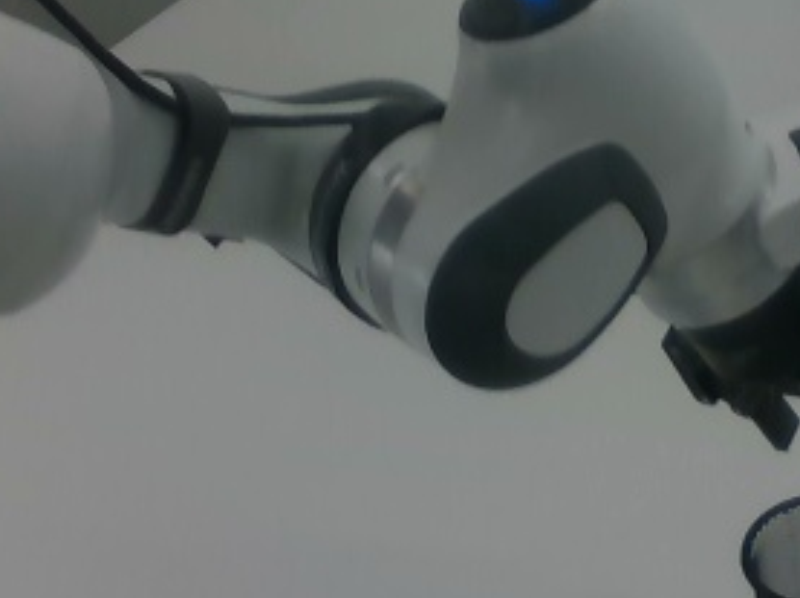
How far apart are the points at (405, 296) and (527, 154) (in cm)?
7.4
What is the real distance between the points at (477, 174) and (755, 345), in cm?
18.5
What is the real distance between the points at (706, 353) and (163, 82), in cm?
28.3
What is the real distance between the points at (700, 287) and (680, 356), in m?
0.137
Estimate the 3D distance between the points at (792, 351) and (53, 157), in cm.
37.7
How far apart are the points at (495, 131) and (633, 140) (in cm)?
5.9
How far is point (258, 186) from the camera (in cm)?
74.4
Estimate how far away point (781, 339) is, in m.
0.806
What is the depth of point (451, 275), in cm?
67.9
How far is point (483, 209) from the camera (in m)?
0.681
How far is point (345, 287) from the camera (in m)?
0.747
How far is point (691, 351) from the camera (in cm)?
89.7
